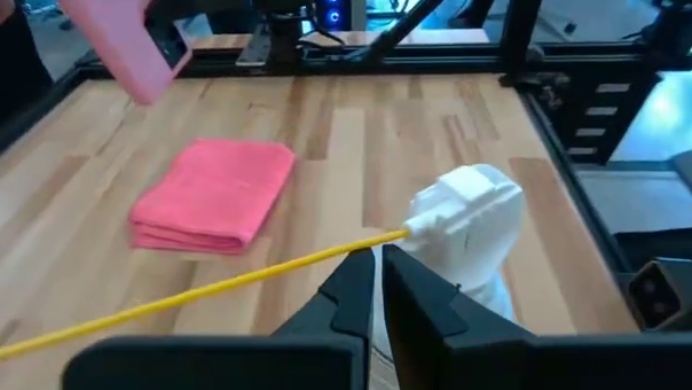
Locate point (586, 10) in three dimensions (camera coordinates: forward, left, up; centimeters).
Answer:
(262.2, -169.9, 130.2)

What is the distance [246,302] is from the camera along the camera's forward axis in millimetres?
328

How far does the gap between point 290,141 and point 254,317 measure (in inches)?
9.84

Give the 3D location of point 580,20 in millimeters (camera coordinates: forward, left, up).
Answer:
(2507, -1585, 1182)

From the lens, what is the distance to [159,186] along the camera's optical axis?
0.42 metres

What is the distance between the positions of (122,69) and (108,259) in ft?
0.69

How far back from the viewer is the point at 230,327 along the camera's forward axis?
31.1cm

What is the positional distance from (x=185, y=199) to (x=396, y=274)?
0.37 meters

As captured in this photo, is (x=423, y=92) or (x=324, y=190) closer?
(x=324, y=190)

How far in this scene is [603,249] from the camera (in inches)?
13.81

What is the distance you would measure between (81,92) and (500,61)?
2.264 feet

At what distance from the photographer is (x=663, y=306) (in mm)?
270

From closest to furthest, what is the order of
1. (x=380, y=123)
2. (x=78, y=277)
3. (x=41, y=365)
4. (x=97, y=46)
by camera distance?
1. (x=97, y=46)
2. (x=41, y=365)
3. (x=78, y=277)
4. (x=380, y=123)

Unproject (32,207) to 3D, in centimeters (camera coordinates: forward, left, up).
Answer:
(42.6, 36.5, -1.4)

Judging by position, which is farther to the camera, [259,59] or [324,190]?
[259,59]

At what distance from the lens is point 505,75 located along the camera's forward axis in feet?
1.92

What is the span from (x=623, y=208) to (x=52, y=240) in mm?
1735

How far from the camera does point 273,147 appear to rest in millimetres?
466

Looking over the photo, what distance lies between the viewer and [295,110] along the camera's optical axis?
1.806ft

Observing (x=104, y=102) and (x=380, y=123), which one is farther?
(x=104, y=102)

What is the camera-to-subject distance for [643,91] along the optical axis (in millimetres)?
592

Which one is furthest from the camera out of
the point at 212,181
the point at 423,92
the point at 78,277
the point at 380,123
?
the point at 423,92

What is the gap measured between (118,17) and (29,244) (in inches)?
11.43
